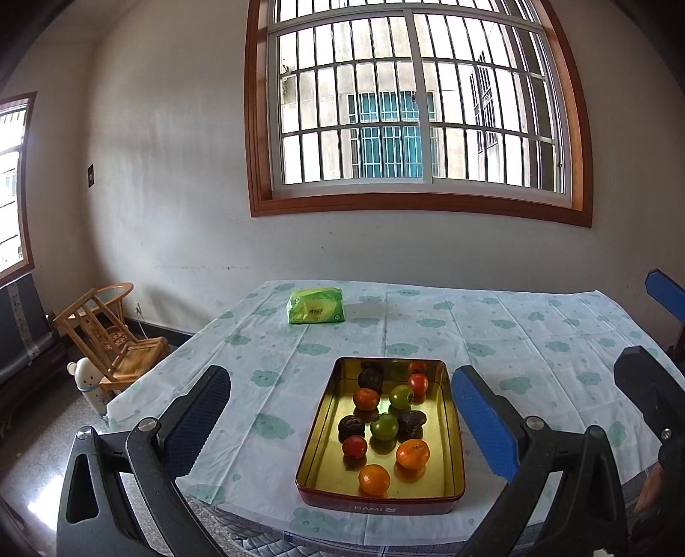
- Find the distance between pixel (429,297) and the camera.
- ~28.2 in.
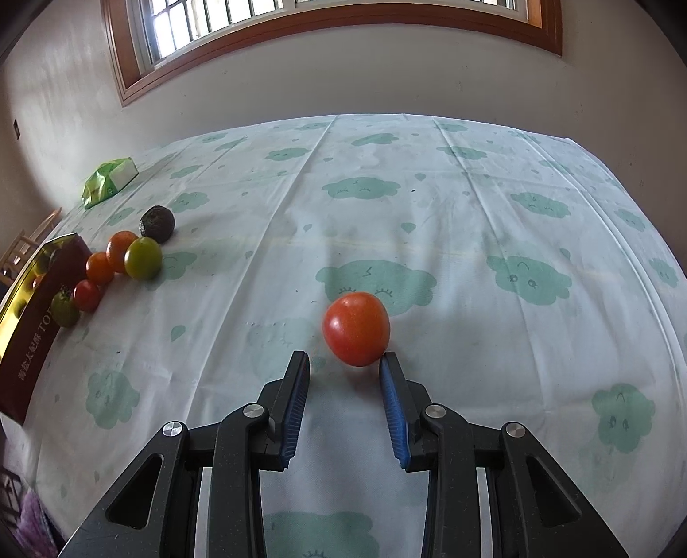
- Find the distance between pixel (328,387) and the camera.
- ~4.8 in.
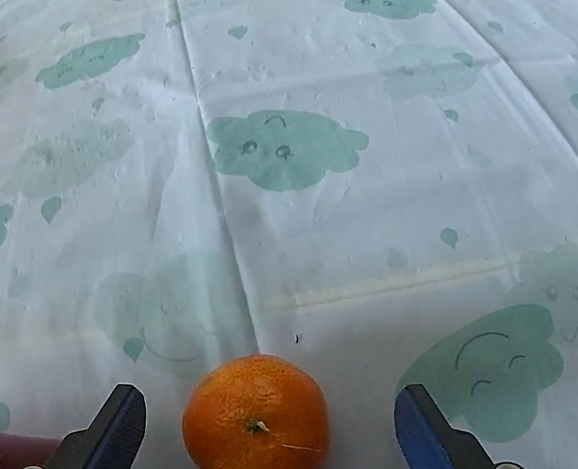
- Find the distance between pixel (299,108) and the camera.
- ~7.3 in.
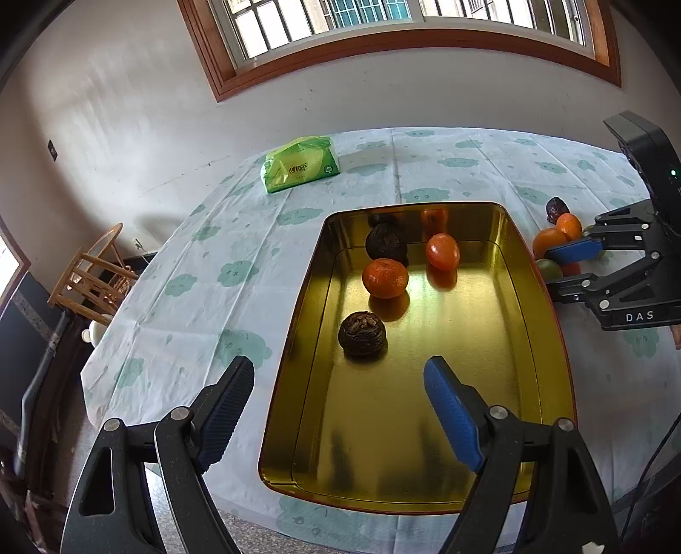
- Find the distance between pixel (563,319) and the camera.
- ~6.4 in.
